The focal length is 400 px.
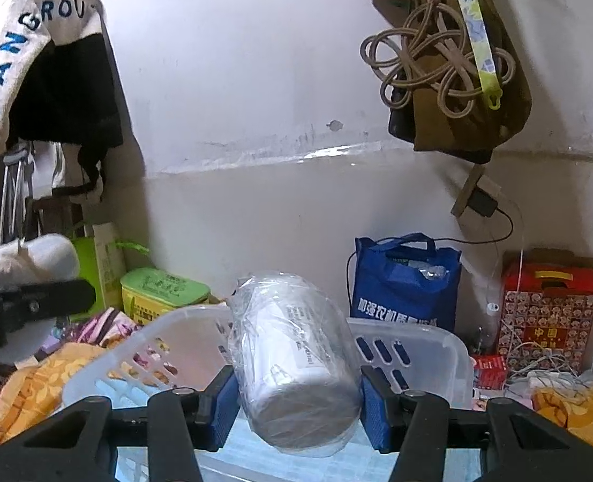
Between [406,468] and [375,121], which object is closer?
[406,468]

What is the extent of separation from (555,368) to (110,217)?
144.5cm

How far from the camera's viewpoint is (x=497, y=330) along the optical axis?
90.1cm

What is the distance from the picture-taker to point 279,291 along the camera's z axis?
0.146 meters

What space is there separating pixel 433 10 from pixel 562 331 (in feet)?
2.589

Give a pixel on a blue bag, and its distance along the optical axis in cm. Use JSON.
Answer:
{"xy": [405, 281], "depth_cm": 84.0}

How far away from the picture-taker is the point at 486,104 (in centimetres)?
60.0

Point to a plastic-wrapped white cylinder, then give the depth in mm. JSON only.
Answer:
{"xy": [295, 356], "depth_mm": 116}

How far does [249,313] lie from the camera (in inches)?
5.58

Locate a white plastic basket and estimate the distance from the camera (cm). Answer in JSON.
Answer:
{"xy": [415, 346], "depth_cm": 30.5}

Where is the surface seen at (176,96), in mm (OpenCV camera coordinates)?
(-351, -434, 1093)

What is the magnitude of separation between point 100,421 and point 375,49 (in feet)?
2.573

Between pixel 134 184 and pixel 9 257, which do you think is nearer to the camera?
pixel 9 257

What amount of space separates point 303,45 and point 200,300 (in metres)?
0.757

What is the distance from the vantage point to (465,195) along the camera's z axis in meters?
0.864

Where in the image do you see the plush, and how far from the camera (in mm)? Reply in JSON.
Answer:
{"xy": [24, 265], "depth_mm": 160}

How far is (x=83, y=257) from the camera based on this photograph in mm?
1087

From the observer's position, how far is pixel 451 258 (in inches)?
34.56

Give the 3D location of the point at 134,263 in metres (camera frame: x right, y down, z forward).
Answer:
(-0.545, 0.067, 1.272)

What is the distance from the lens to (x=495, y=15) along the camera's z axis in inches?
23.31

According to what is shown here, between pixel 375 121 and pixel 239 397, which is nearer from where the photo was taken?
pixel 239 397

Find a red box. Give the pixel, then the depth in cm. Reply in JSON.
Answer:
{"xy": [549, 303], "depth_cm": 81.6}
